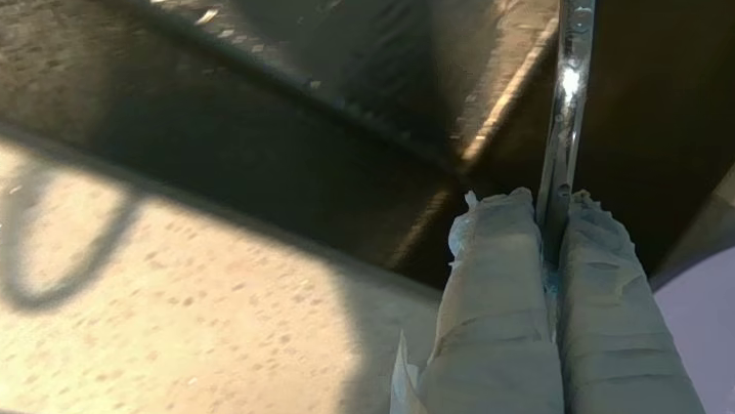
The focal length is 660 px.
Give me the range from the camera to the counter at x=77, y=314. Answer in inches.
That's 9.7 inches.
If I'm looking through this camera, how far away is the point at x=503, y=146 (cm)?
It's 49.5 centimetres away.
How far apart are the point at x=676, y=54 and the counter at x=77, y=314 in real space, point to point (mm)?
About 324 millimetres apart.
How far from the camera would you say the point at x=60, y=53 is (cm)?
Close to 31.0 centimetres.
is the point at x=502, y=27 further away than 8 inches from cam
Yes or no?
yes
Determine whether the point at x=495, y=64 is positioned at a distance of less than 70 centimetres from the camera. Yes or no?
yes
